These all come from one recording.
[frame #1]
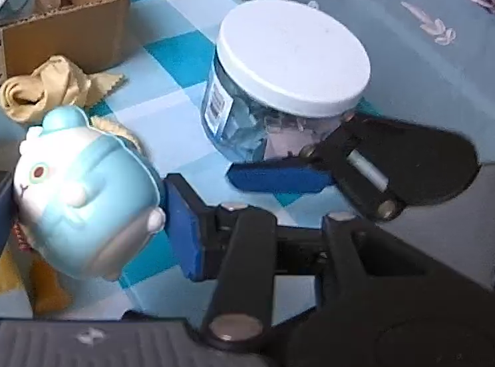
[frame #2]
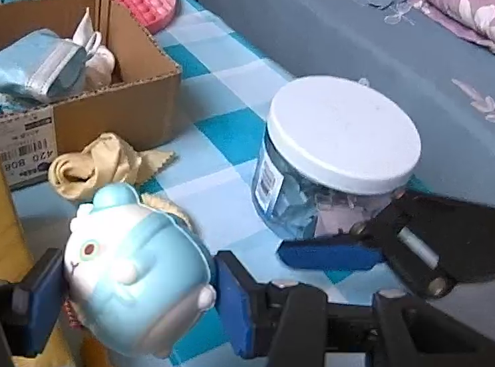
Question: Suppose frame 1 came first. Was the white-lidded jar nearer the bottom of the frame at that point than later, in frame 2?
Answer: no

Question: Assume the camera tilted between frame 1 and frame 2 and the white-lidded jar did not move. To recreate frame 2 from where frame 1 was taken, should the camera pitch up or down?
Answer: up

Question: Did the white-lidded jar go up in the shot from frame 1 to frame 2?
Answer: no

